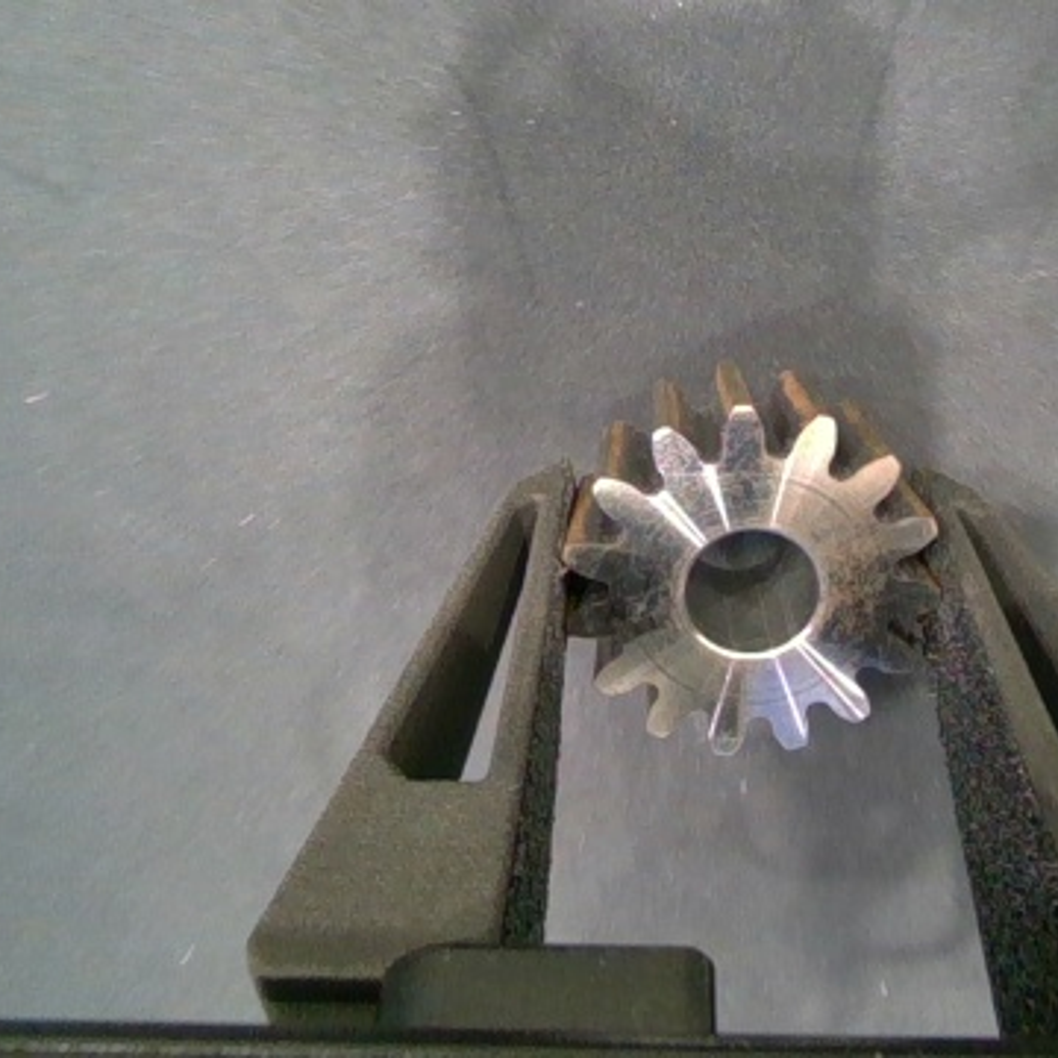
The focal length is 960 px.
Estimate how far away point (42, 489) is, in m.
0.14
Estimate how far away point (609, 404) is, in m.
0.14
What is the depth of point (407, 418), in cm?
13.9
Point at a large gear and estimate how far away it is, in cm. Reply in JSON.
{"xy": [733, 645], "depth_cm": 11.5}
